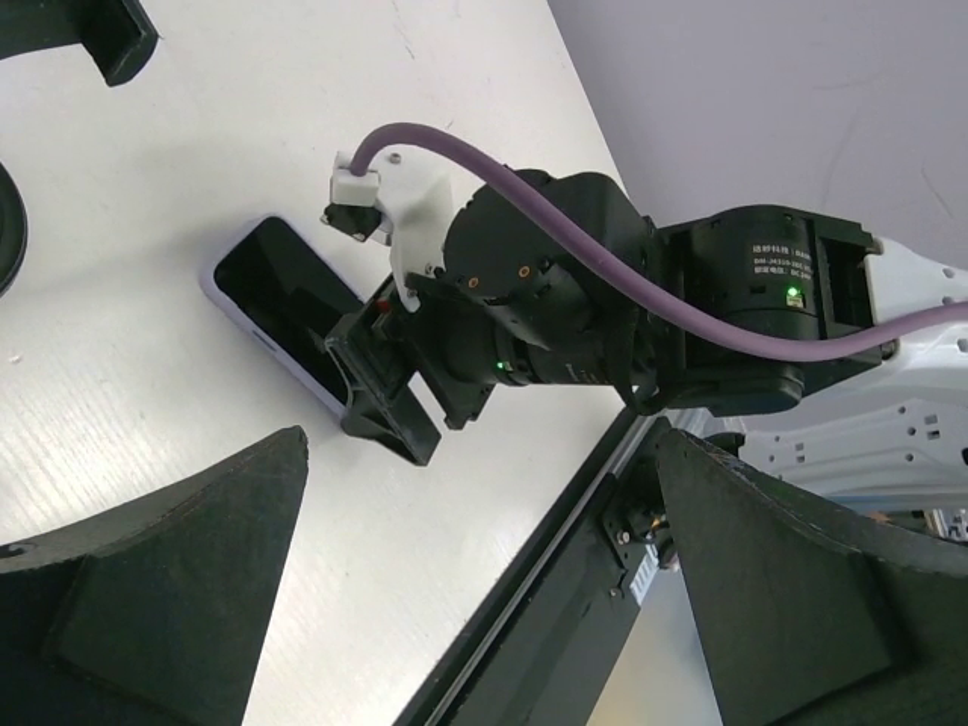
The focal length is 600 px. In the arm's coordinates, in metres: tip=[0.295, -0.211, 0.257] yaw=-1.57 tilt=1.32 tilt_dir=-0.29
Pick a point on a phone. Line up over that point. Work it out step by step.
Phone: pixel (269, 283)
Going straight down, the gripper lands at: (140, 500)
Error right in the image ≈ 0.048 m
Error up in the image ≈ 0.135 m
Image right, in the arm's axes = (cos(yaw), sin(yaw)) = (cos(-1.57), sin(-1.57)) = (0.001, -1.000)
Image up, in the arm's axes = (-sin(yaw), cos(yaw)) = (1.000, 0.001)
Move = error right × image right + error up × image up = 0.048 × (0.001, -1.000) + 0.135 × (1.000, 0.001) = (0.135, -0.048) m
Target = tip + move = (0.295, -0.211) + (0.135, -0.048) = (0.430, -0.259) m
Distance to move = √(0.135² + (-0.048)²) = 0.143 m
Lined up to begin with (within 0.02 m)? 0.143 ≥ 0.02, so no
